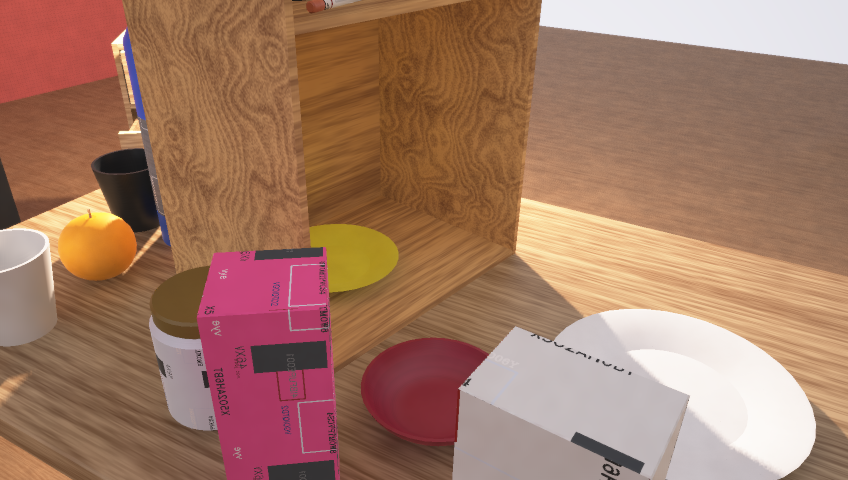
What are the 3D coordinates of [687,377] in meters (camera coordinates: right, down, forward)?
(0.235, 0.122, 0.582)

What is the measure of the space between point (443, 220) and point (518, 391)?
1.664ft

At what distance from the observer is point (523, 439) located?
31.6 centimetres

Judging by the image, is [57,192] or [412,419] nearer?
[412,419]

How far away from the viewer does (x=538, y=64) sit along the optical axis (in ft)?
12.823

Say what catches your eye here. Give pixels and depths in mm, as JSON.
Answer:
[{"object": "box", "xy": [271, 363], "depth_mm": 362}, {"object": "cup", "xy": [127, 188], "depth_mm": 757}]

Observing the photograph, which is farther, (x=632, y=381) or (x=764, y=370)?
(x=764, y=370)

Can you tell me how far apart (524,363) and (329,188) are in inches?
19.99

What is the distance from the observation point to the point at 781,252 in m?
2.025

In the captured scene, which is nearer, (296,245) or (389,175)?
(296,245)

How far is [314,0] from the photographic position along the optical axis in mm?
453

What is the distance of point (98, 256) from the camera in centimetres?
66.6

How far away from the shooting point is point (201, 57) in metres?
0.495

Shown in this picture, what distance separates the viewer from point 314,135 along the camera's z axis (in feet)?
2.483

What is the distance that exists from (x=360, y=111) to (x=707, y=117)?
9.078 ft

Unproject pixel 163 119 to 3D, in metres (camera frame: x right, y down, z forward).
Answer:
(-0.228, -0.105, 0.572)

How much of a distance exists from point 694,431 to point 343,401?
288mm

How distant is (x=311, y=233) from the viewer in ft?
2.503
